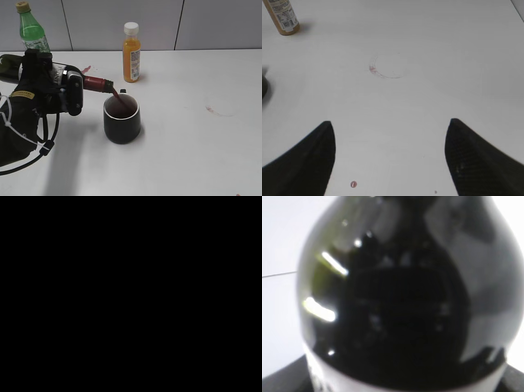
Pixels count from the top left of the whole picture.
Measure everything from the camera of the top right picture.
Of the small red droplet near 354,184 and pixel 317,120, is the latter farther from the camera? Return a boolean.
true
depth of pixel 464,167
roughly 9.8 centimetres
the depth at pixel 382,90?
roughly 41.2 centimetres
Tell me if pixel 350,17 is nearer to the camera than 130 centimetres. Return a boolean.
true
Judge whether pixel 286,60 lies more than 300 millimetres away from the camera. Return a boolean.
true
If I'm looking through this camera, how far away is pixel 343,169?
roughly 32.7 centimetres
